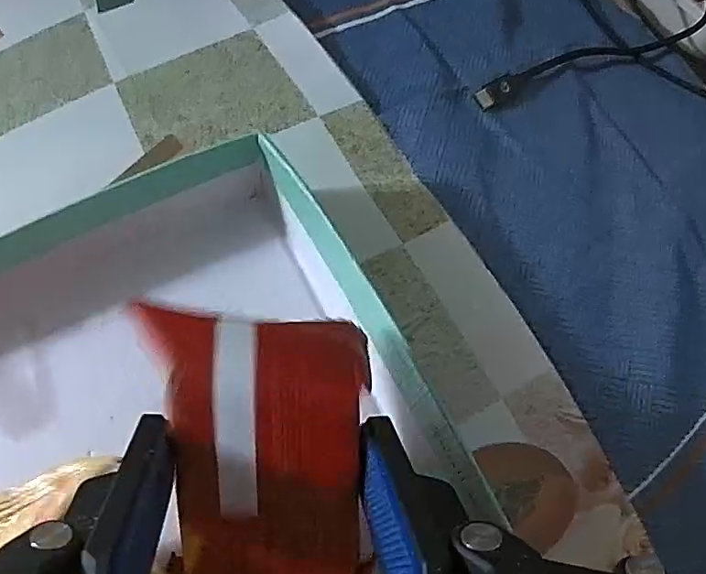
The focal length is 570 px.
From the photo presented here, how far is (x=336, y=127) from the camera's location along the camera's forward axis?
0.211 metres

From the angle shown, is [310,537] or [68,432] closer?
[310,537]

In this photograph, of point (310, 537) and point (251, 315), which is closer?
point (310, 537)

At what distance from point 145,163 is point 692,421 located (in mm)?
222

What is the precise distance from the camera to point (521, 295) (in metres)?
0.186

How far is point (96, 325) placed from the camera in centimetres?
16.8

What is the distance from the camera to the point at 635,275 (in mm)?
194

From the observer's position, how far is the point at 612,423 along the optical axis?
6.61 inches

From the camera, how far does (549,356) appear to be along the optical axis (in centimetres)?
17.7

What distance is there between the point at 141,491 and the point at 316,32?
0.217 metres

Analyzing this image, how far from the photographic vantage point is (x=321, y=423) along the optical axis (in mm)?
104

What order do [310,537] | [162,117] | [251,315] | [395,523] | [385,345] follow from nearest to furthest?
1. [395,523]
2. [310,537]
3. [385,345]
4. [251,315]
5. [162,117]

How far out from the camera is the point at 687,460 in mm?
163

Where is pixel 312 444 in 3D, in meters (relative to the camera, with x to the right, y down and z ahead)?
(-0.007, 0.030, 0.104)

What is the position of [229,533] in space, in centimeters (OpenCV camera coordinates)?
(-2.4, 5.1, 10.6)

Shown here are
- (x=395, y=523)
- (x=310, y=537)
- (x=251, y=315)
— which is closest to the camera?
(x=395, y=523)

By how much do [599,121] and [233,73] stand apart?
16.1 centimetres

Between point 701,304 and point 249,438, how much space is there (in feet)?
0.597

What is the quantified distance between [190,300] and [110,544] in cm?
11.3

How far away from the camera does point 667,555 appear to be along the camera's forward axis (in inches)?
5.86

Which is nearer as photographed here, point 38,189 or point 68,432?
point 68,432

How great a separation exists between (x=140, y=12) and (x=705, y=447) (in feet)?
0.994

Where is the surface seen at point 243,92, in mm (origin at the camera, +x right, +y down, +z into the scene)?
(-43, -79, 215)
